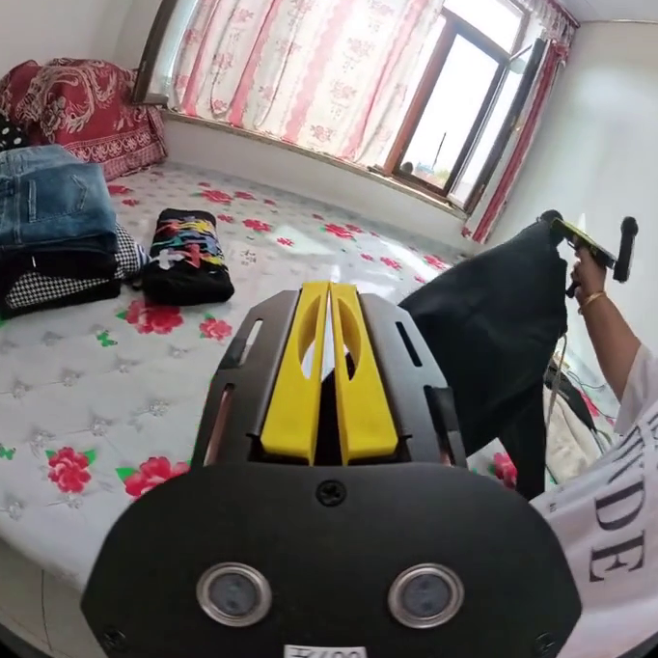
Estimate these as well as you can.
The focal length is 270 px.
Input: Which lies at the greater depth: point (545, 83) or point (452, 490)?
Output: Point (545, 83), it's more distant.
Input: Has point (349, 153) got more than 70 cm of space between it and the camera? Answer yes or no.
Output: yes
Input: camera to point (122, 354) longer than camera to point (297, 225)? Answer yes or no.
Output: no
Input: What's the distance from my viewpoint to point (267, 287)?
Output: Around 90.9 cm.
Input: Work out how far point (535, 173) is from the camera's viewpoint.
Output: Roughly 162.1 cm.
